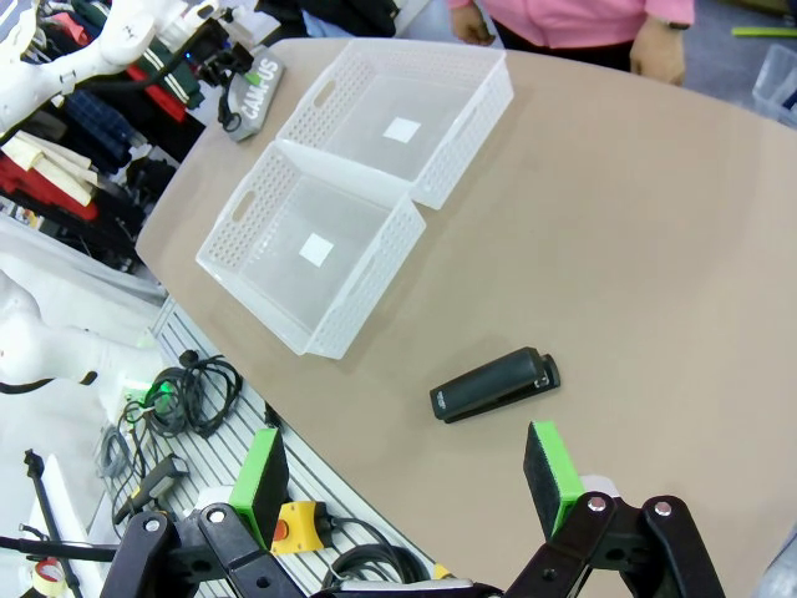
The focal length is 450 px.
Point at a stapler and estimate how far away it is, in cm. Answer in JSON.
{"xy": [496, 383], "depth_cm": 38.3}
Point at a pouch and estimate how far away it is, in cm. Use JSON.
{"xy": [259, 97], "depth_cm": 79.7}
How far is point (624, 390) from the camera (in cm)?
37.1
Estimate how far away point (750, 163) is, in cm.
36.2
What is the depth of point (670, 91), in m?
0.43
